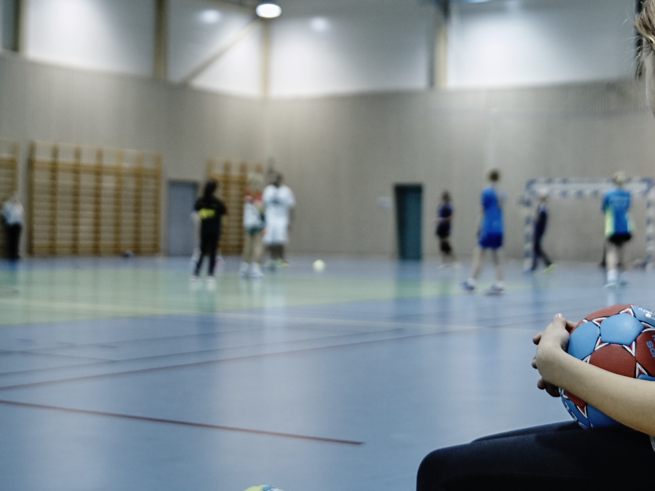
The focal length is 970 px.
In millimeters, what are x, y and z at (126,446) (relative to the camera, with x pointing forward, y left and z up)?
(4028, 805, -809)

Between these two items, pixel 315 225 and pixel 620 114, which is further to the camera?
pixel 315 225

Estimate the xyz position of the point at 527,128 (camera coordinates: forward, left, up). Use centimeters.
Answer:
(2717, -567, 331)

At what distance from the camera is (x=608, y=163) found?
26.0 meters

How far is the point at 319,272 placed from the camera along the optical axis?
19949mm

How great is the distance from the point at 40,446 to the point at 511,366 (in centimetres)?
336

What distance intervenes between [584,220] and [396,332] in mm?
19226

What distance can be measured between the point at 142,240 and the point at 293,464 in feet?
82.2

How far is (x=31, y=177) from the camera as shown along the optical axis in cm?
2526

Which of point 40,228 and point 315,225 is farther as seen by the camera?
point 315,225

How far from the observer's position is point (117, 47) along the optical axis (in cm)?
2698

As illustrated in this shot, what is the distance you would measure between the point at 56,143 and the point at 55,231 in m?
2.28

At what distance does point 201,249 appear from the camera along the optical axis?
15.3 meters

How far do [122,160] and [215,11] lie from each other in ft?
18.1

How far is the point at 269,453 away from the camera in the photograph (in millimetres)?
3898

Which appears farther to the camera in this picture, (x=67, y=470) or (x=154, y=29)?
(x=154, y=29)

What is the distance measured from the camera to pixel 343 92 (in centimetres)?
3034

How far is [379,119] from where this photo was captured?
97.1ft

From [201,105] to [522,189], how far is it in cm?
987

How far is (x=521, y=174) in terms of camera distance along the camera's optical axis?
2753 centimetres

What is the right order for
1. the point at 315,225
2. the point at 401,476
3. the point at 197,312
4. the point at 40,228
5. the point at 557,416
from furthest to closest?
the point at 315,225 > the point at 40,228 > the point at 197,312 > the point at 557,416 > the point at 401,476

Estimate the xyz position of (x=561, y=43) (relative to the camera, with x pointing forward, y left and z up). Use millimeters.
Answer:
(26369, -6437, 5583)

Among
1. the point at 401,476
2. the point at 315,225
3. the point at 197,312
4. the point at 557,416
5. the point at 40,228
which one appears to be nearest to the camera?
the point at 401,476
